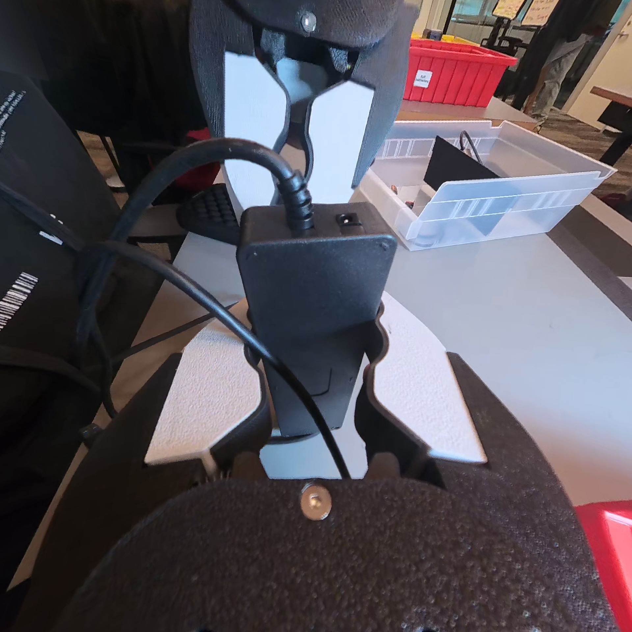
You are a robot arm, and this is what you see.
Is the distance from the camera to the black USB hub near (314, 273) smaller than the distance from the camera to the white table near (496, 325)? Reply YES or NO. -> YES
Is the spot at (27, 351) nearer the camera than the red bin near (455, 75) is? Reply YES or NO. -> YES
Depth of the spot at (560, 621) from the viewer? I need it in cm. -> 3.7 cm
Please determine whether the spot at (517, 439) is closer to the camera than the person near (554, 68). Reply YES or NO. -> YES
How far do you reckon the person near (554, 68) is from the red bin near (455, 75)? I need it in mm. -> 3232 mm
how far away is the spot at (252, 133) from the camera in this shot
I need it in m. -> 0.120 m
